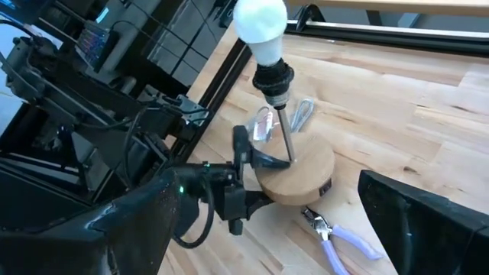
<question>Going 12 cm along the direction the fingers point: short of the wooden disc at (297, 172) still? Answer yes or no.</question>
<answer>Yes.</answer>
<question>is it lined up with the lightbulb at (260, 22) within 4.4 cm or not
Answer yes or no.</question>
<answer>No.</answer>
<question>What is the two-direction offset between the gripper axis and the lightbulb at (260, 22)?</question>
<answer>0.1 cm to the right; 7.9 cm up.</answer>
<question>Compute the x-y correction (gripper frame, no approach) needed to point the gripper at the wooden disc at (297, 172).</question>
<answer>7.2 cm to the right; 14.6 cm down.</answer>
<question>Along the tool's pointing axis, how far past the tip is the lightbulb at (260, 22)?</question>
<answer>About 18.4 cm.</answer>
